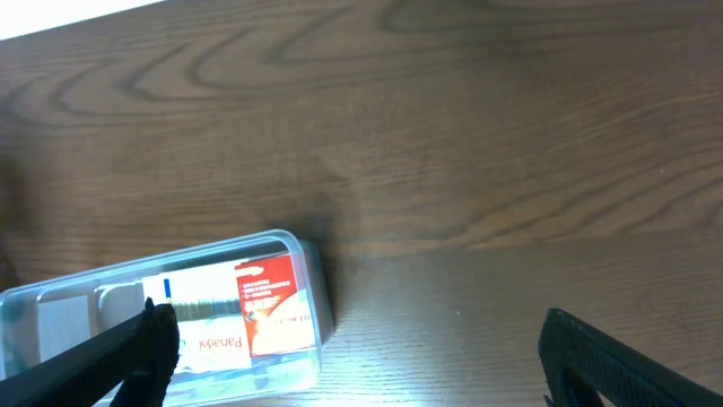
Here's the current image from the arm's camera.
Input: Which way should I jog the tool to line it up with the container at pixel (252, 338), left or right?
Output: Left.
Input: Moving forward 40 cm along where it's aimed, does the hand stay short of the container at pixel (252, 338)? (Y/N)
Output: N.
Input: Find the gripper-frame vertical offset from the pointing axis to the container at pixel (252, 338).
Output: Down by 18.7 cm.
